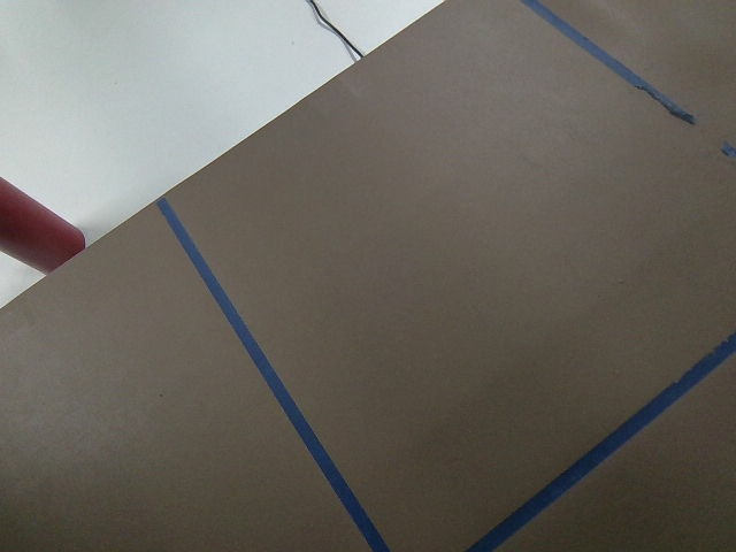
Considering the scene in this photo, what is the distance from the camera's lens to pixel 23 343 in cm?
47.4

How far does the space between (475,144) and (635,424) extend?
0.259 meters

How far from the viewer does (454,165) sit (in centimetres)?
46.8

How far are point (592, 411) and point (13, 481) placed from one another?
45.2 cm

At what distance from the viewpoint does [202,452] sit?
411 mm

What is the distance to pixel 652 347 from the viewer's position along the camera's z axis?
1.262ft

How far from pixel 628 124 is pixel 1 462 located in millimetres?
593

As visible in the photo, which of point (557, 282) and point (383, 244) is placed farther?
point (383, 244)

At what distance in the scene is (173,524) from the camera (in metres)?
0.395

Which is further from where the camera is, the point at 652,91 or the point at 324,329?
the point at 652,91

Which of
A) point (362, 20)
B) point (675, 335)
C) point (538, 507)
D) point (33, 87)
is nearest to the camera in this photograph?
point (538, 507)

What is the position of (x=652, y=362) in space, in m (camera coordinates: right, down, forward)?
(0.203, 0.060, 0.381)

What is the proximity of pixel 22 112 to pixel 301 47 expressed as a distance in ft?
1.324

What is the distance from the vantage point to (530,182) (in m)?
0.450

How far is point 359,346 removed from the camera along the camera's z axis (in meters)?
0.422

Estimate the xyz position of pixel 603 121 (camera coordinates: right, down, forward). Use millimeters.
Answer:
(201, -136, 459)

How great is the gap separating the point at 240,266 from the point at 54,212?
0.312 metres

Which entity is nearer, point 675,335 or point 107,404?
point 675,335

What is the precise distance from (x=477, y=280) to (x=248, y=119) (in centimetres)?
39.5

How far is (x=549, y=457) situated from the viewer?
37.0cm

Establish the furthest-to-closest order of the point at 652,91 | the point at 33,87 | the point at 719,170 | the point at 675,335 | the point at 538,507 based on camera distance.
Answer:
1. the point at 33,87
2. the point at 652,91
3. the point at 719,170
4. the point at 675,335
5. the point at 538,507

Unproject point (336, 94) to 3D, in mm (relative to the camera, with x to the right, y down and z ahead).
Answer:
(-31, -178, 518)

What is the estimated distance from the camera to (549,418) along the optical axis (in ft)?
1.244
